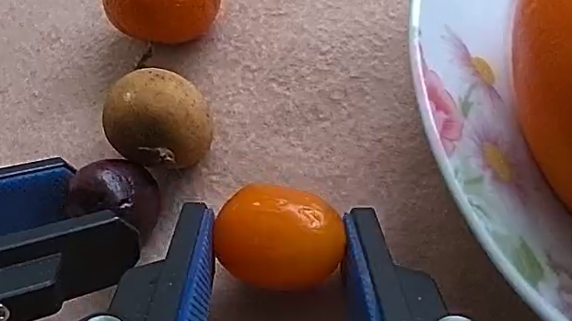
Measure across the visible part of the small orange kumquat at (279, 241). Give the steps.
Real size ≈ 2.2 cm
Edges: (269, 291), (290, 188)
Size in the image = sqrt((290 - 269)^2 + (291 - 188)^2) = 105 px
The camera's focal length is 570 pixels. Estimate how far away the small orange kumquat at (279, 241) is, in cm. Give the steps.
Depth = focal length * real size / size in the image = 570 * 2.2 / 105 = 11.9 cm
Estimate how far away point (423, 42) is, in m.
0.122
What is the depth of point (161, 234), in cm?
14.1
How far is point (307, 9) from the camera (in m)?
0.178
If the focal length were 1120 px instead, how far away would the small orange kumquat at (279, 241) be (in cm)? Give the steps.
Depth = focal length * real size / size in the image = 1120 * 2.2 / 105 = 23.5 cm
